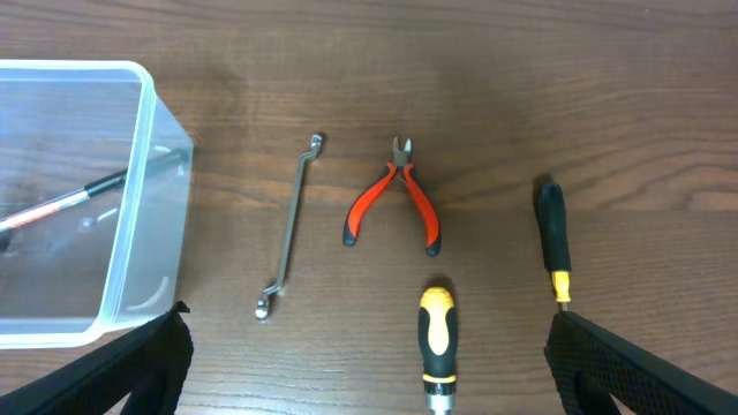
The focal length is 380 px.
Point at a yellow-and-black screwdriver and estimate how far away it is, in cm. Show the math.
Location: (436, 316)
Opposite edges: (421, 351), (456, 351)
Size in the image = 456 − 421 = 35 px
True size ≈ 2.5 cm
Distance from the camera = focal length × true size ÷ size in the image = 380 × 2.5 ÷ 35 = 27.1 cm
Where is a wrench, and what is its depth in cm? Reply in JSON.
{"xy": [316, 140], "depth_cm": 33.9}
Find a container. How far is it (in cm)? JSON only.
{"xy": [90, 257], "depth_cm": 31.3}
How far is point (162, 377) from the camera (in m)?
0.084
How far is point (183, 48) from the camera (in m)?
0.375
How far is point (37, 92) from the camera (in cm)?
28.0
